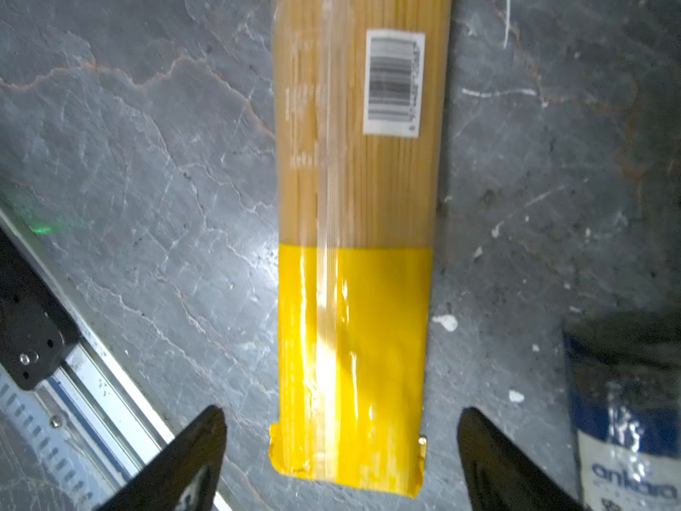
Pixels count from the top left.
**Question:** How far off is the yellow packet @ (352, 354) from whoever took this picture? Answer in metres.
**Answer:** Measured from the camera, the yellow packet @ (352, 354) is 0.141 m away.

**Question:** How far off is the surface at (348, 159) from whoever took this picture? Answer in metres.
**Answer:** Measured from the camera, the surface at (348, 159) is 0.130 m away.

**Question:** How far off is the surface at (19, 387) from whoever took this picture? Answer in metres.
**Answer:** Measured from the camera, the surface at (19, 387) is 0.225 m away.

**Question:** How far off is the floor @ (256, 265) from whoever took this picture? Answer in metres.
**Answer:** Measured from the camera, the floor @ (256, 265) is 0.176 m away.

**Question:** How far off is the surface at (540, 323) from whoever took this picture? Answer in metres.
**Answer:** Measured from the camera, the surface at (540, 323) is 0.145 m away.

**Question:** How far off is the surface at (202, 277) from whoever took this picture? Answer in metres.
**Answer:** Measured from the camera, the surface at (202, 277) is 0.186 m away.

